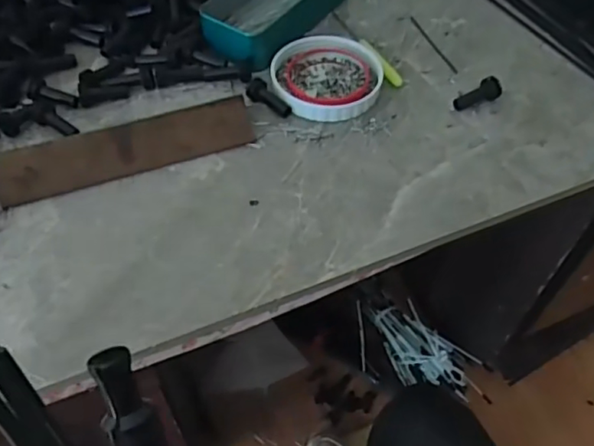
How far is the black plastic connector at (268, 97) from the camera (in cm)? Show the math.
Opposite edges: (250, 80), (286, 117)
Real size ≈ 4.1 cm
Size in the image = √((286 − 250)² + (117 − 80)²) = 52 px
Focal length ≈ 580 px
Distance from the camera = focal length × real size ÷ size in the image = 580 × 4.1 ÷ 52 = 45.7 cm
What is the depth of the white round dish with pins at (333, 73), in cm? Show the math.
Opposite edges: (270, 78), (383, 78)
Real size ≈ 9.4 cm
Size in the image = 383 − 270 = 113 px
Distance from the camera = focal length × real size ÷ size in the image = 580 × 9.4 ÷ 113 = 48.2 cm
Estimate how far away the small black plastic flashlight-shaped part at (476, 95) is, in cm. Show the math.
Opposite edges: (454, 108), (499, 83)
Real size ≈ 4.1 cm
Size in the image = √((499 − 454)² + (108 − 83)²) = 51 px
Distance from the camera = focal length × real size ÷ size in the image = 580 × 4.1 ÷ 51 = 46.6 cm
